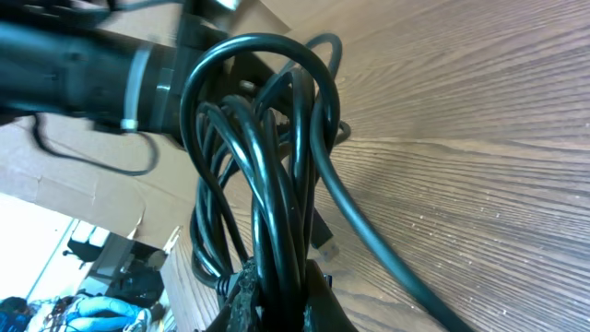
Is the surface at column 187, row 266 out past 100 centimeters from the camera? Yes or no?
no

From where this photo was taken, how far away is the surface at column 100, row 267? Measure in cm. Roughly is fine.
I'd estimate 317 centimeters.

Please report the distance between the lens and the surface at column 282, row 226. Measure in cm. Roughly is fine.
Close to 7 centimeters.

checking depth order, the surface at column 475, row 238 or the surface at column 558, row 256 nearer the camera?
That's the surface at column 558, row 256.

Which is further off, the surface at column 122, row 158 or the surface at column 105, row 61?
The surface at column 122, row 158 lies farther out.

I'm wondering how far the surface at column 105, row 61 is from the surface at column 282, row 226. Measure in cm. Roughly is fine.
My estimate is 15 centimeters.

